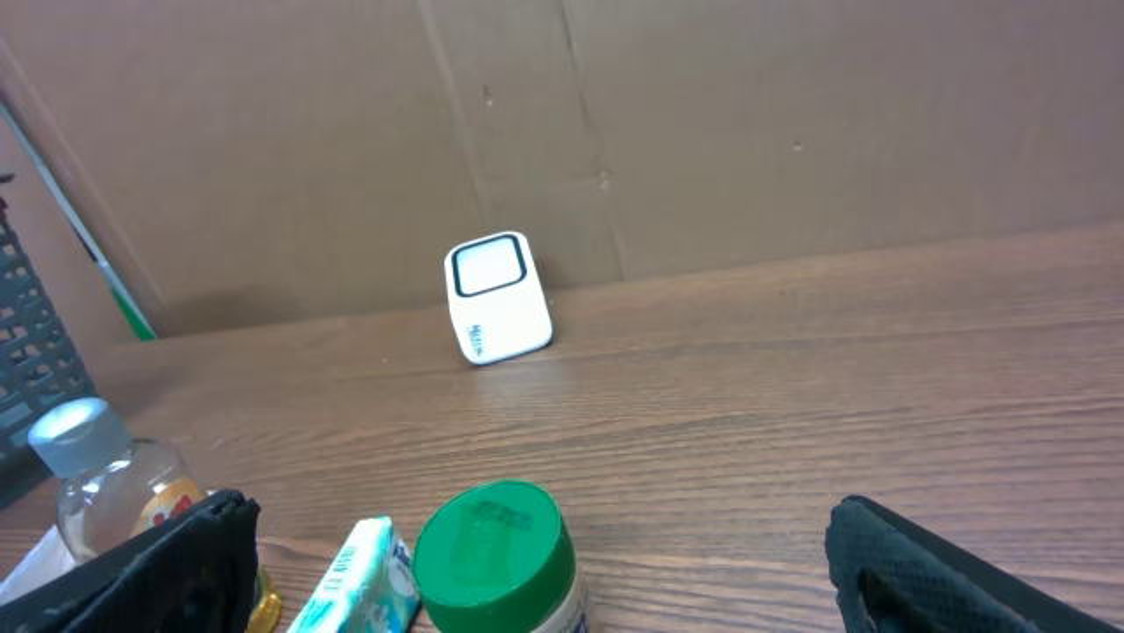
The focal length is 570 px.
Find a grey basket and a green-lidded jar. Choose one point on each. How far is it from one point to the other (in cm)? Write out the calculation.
Grey basket: pixel (44, 378), depth: about 56.3 cm
Green-lidded jar: pixel (497, 577), depth: about 21.8 cm
Gap across the image: about 49.1 cm
Depth gap = 56.3 - 21.8 = 34.5 cm
Total distance = sqrt(gap across the image^2 + depth gap^2) = sqrt(49.1^2 + 34.5^2) = 60.0 cm
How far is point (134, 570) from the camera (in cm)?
6.8
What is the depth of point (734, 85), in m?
0.529
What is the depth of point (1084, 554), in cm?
25.2
